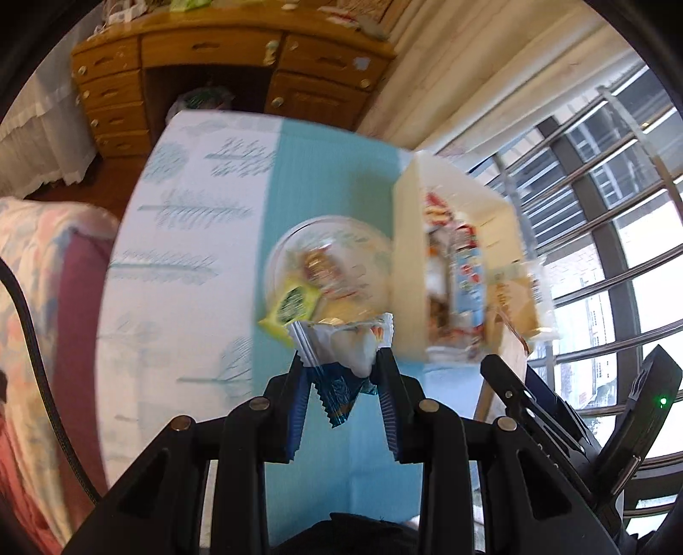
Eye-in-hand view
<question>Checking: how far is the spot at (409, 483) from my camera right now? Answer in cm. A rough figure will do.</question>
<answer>29cm</answer>
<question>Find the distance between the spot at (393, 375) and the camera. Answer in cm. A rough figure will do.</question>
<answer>9cm</answer>
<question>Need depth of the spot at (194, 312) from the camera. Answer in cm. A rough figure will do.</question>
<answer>27cm</answer>
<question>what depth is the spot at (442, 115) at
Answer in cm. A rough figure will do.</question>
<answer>40cm</answer>
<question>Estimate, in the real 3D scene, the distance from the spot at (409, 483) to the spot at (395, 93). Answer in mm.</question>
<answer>905mm</answer>
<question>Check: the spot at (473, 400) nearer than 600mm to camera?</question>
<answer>yes</answer>
